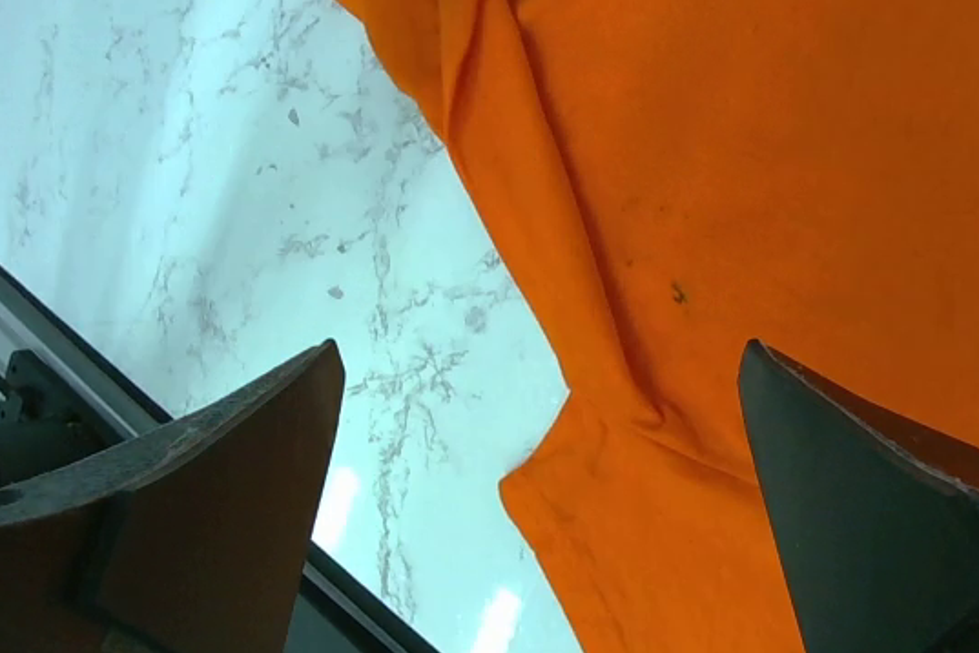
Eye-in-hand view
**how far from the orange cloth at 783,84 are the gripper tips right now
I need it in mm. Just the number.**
186

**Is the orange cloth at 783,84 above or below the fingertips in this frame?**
above

